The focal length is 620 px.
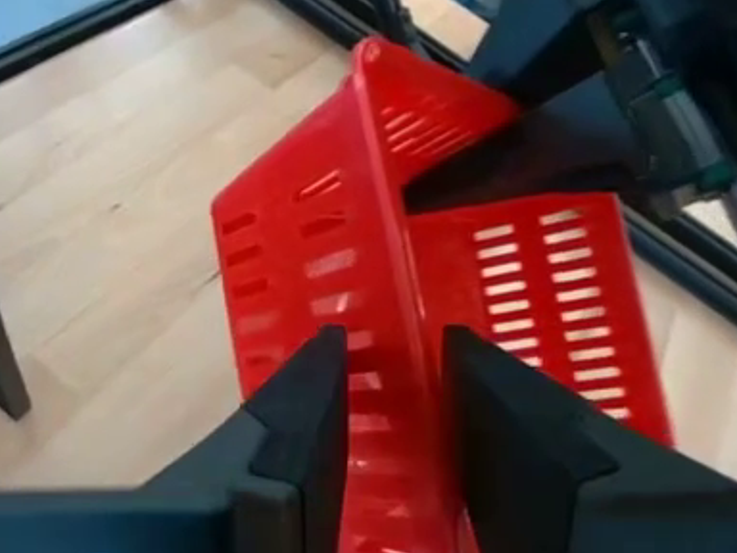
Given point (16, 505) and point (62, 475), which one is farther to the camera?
point (62, 475)

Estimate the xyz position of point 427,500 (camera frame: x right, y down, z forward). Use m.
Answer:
(0.010, 0.037, 0.105)

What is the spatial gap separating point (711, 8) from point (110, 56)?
18.74 inches

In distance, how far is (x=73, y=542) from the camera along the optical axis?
35 mm

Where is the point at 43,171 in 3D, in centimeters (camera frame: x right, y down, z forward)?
(-22.6, -7.3, 42.5)

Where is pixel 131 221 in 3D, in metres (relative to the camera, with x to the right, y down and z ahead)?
(-0.165, -0.038, 0.428)

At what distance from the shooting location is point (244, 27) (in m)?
0.569

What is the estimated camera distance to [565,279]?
22.1 centimetres

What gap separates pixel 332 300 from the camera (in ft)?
0.404

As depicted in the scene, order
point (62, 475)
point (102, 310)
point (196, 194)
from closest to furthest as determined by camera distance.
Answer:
1. point (62, 475)
2. point (102, 310)
3. point (196, 194)

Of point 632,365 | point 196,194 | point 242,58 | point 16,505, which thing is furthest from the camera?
point 242,58

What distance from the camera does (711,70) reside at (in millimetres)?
147

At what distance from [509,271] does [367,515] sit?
131mm

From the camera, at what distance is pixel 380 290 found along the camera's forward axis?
0.112 meters

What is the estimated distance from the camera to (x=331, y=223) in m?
0.122

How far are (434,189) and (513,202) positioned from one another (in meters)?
0.048

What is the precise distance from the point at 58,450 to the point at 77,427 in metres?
0.015

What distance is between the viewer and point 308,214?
0.422ft

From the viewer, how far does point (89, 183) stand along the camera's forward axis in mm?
433

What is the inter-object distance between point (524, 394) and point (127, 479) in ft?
1.051

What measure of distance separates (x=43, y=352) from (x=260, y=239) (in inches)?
11.10

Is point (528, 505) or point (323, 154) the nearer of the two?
point (528, 505)

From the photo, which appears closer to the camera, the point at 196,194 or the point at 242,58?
the point at 196,194
